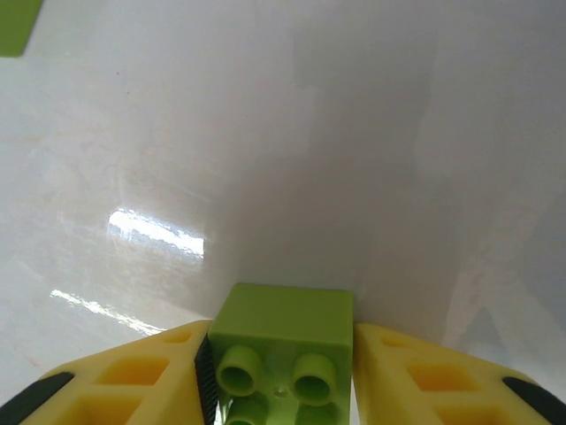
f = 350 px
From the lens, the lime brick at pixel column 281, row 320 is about 8 cm away.
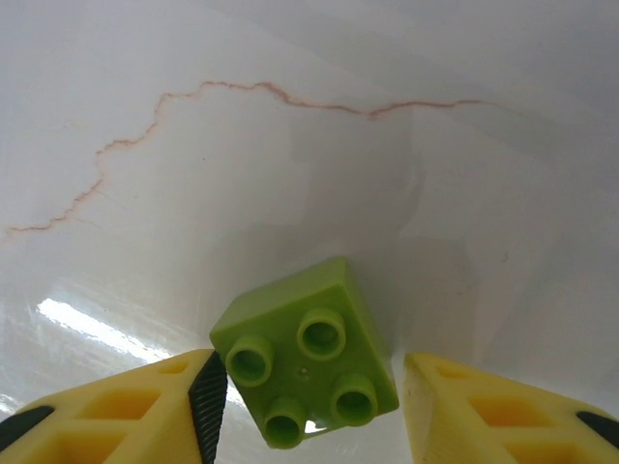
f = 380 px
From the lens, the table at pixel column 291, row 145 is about 9 cm away.
